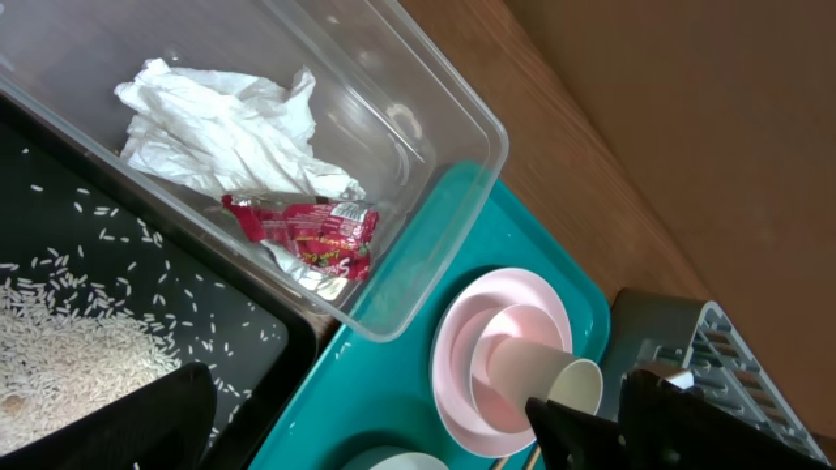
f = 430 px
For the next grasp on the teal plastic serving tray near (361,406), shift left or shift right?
Left, no doubt.
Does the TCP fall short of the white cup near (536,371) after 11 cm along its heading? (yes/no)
Yes
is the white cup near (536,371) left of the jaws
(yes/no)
No
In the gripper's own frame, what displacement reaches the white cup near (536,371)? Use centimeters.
Go 10.1 cm right, 19.3 cm down and 20.6 cm forward.
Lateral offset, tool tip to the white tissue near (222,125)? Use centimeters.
Estimate: 12.7 cm left.
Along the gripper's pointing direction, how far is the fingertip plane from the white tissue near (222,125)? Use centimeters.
20.5 cm forward.
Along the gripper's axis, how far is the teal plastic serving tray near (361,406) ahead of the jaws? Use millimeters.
Around 190 mm forward.
